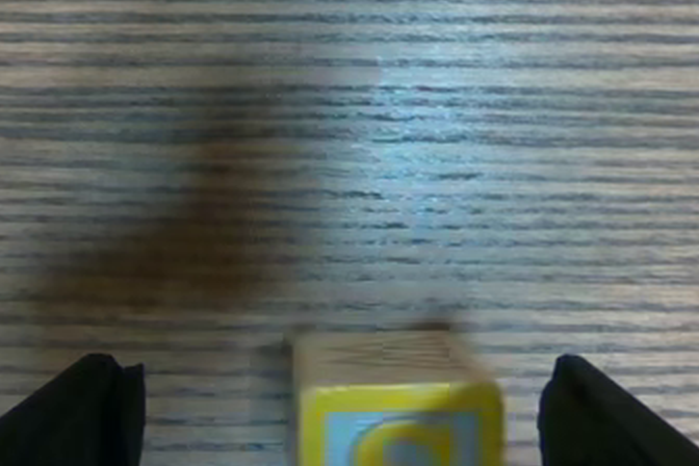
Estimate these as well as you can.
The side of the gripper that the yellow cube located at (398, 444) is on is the right.
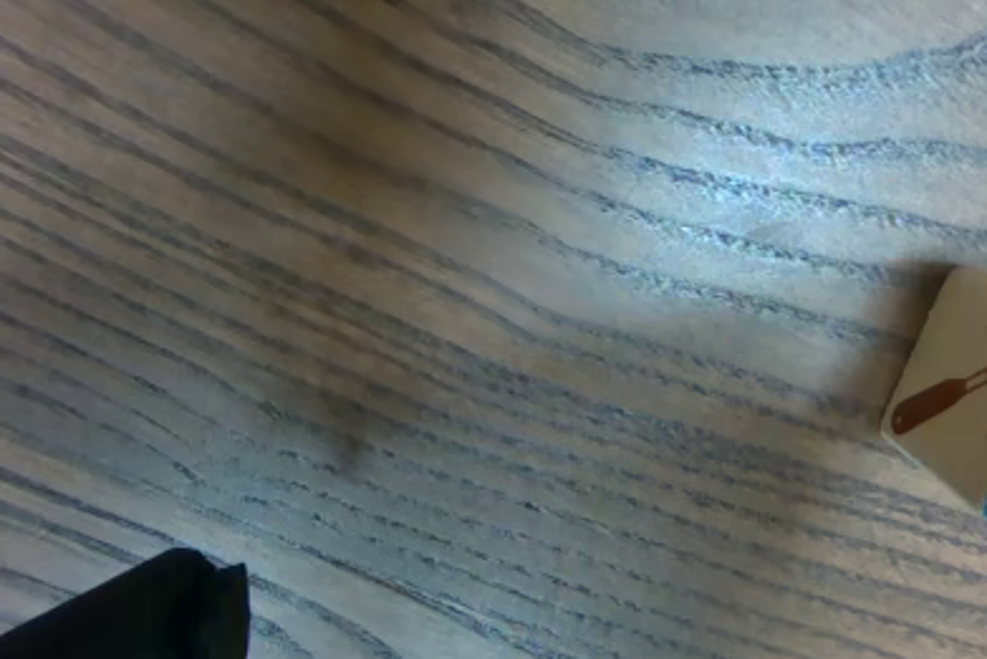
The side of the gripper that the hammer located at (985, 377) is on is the right.
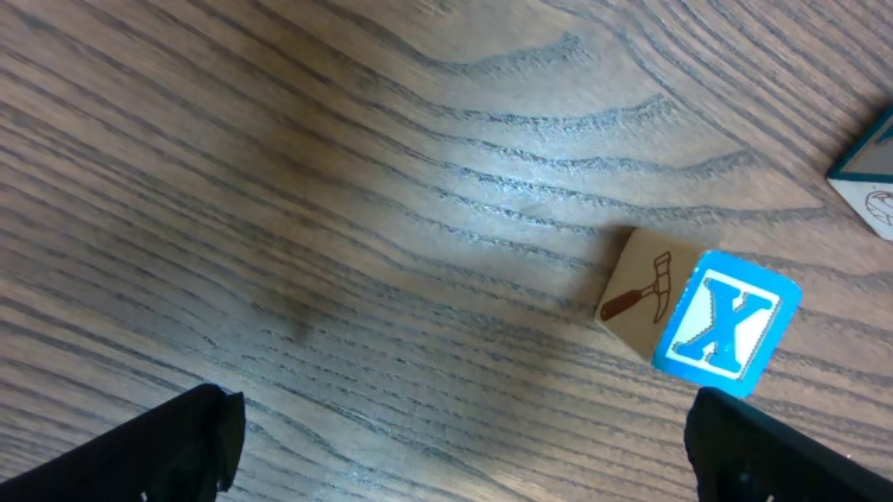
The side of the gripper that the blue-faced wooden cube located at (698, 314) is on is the right.
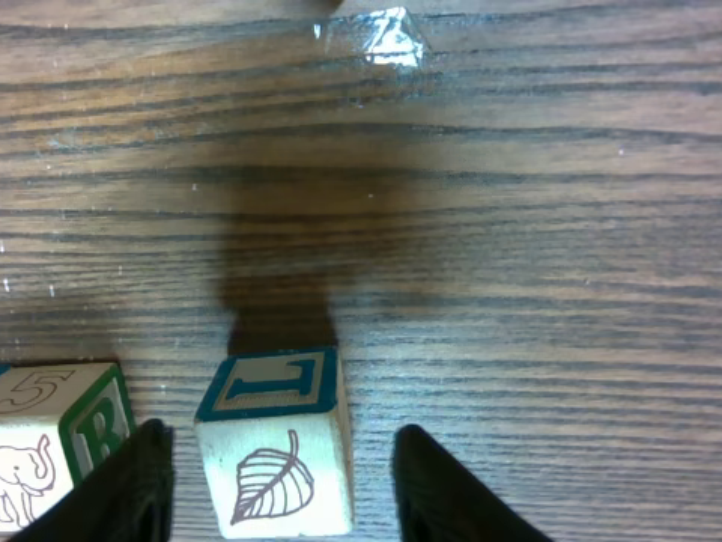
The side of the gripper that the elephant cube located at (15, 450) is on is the left.
